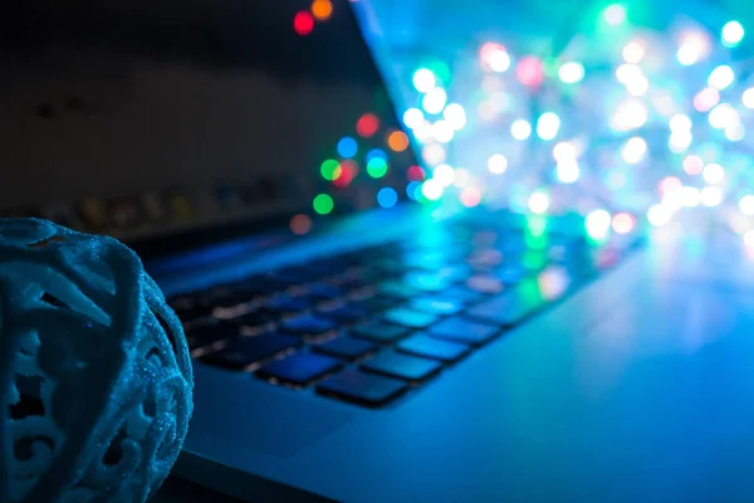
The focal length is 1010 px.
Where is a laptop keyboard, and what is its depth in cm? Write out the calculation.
Position in the image: (385, 311)
Endpoints: (192, 352), (626, 250)
Size in the image = sqrt((626 - 192)**2 + (352 - 250)**2) = 446 px
True size ~ 18.9 cm
Depth = focal length * true size / size in the image = 1010 * 18.9 / 446 = 42.8 cm
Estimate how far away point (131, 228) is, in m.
0.481
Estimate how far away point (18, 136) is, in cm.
44.4
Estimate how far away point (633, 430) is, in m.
0.320
